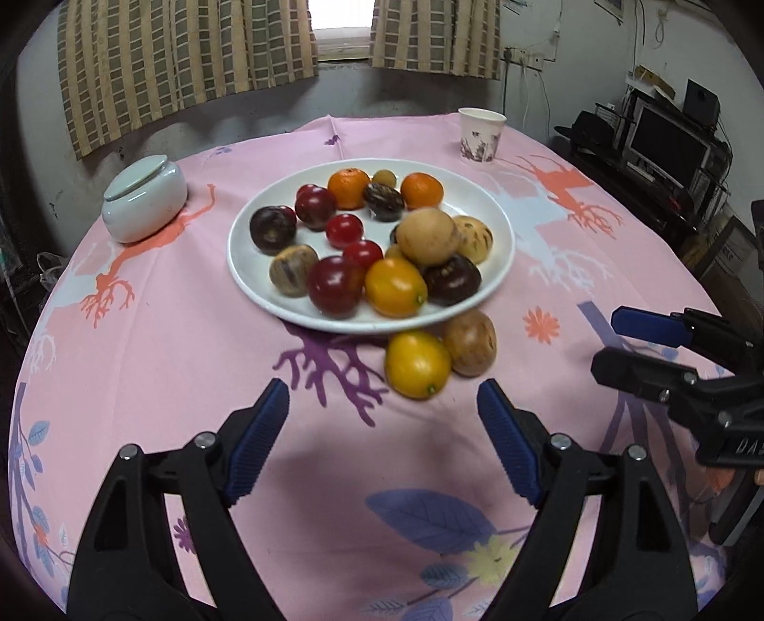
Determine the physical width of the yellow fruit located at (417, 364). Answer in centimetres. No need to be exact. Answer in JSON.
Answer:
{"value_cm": 4}
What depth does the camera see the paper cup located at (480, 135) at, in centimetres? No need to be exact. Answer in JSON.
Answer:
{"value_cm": 35}
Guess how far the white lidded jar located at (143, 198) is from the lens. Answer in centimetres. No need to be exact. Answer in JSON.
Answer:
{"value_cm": 26}
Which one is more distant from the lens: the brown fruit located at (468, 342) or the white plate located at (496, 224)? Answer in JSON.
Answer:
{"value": "white plate"}
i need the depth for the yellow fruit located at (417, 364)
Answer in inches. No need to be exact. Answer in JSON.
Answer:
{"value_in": 6}
